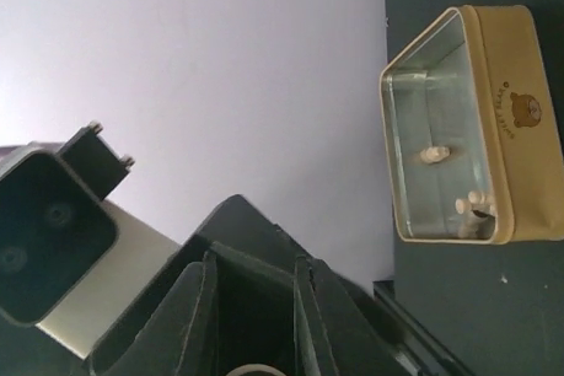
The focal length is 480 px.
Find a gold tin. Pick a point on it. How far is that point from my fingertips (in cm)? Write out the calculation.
Where the fingertips would meet: at (255, 285), depth ≈ 9.6 cm
Gold tin: at (456, 128), depth ≈ 47.7 cm
Ahead = object depth − fingertip depth = 47.7 − 9.6 = 38.1 cm
Right of the fingertips ≈ 21.1 cm
Down from the fingertips ≈ -2.3 cm
Total distance = √(ahead² + right² + down²) = √(38.1² + 21.1² + (-2.3)²) = 43.6 cm
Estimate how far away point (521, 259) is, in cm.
38.4
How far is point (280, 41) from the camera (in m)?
0.72
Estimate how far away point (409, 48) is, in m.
0.44
